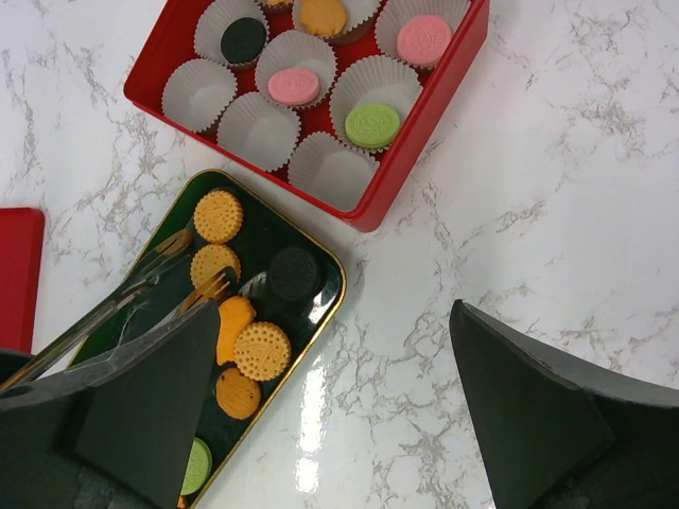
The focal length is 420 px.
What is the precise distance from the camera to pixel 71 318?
16.83 inches

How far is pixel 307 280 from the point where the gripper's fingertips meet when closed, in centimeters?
18.9

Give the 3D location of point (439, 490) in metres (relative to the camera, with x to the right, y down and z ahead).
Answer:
(0.076, 0.175, 0.306)

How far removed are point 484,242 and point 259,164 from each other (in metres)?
0.196

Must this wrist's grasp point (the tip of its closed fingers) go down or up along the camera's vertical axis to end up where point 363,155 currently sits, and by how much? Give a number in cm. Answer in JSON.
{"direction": "up", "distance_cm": 10.2}

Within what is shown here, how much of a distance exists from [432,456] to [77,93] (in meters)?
0.515

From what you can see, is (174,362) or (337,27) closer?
(174,362)

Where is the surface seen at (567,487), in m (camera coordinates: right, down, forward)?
(0.042, 0.042, 0.075)

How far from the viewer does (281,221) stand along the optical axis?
35.9 centimetres

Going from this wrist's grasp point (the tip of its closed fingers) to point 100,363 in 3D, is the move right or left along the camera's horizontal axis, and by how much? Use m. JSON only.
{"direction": "left", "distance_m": 0.051}

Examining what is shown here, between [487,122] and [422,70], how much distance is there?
66mm

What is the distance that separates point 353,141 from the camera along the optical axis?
0.329m

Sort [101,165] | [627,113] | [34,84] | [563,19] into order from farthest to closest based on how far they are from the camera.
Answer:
[34,84]
[101,165]
[563,19]
[627,113]

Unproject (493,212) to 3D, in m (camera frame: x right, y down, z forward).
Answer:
(0.120, -0.033, 0.317)

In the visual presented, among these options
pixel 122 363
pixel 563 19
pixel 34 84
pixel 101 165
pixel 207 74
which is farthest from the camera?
pixel 34 84

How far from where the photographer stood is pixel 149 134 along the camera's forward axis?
0.424 m

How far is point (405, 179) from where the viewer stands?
34.0 cm

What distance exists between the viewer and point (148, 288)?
0.395 meters

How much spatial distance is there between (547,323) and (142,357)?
284mm

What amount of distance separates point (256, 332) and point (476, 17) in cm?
28.5

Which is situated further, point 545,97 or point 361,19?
point 361,19

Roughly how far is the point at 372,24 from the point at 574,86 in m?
0.168

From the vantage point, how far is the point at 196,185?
14.87 inches

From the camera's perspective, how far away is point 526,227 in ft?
1.013

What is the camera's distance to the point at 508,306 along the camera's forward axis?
0.306 m

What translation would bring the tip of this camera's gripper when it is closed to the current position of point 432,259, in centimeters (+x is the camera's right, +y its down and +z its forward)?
(7.6, -1.8, 17.8)

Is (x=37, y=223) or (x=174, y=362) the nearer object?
(x=174, y=362)
